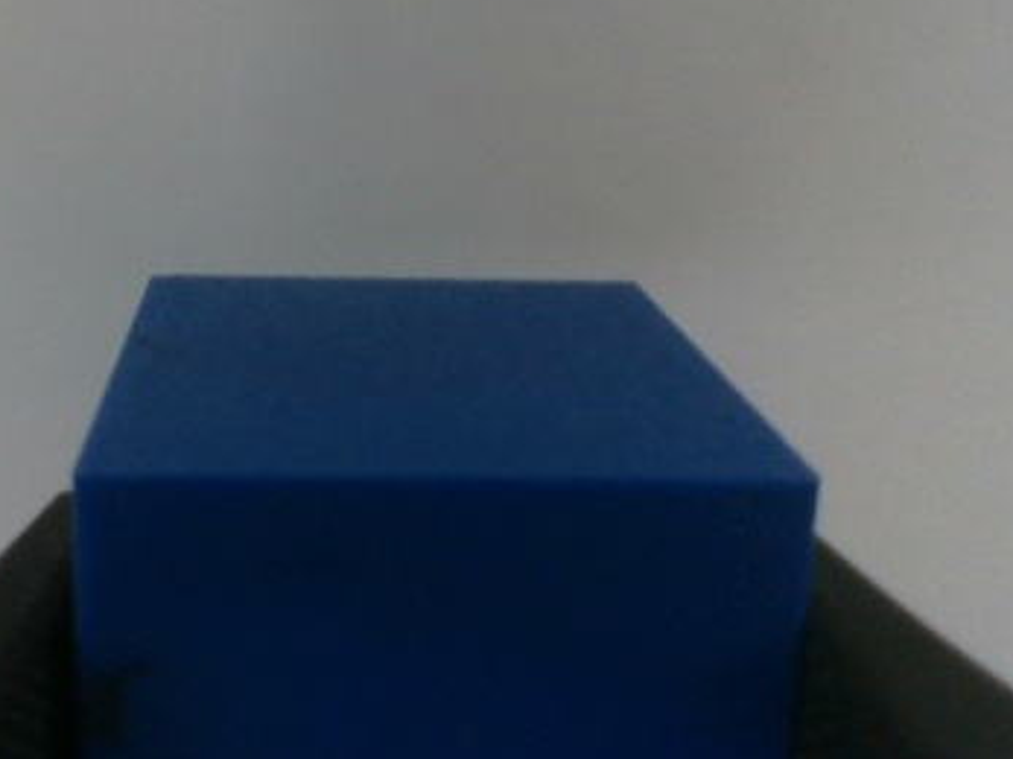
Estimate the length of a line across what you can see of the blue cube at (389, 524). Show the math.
Physical size ≈ 5.6 cm
Endpoints: (74, 524), (813, 524)
Size in the image = 813 − 74 = 739 px
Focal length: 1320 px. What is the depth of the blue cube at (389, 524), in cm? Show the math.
Distance from the camera = focal length × physical size ÷ size in the image = 1320 × 5.6 ÷ 739 = 10.0 cm
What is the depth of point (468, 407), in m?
0.118
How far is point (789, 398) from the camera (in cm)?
20.9
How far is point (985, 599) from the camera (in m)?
0.217
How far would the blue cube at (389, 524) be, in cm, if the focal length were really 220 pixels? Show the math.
Distance from the camera = focal length × physical size ÷ size in the image = 220 × 5.6 ÷ 739 = 1.7 cm
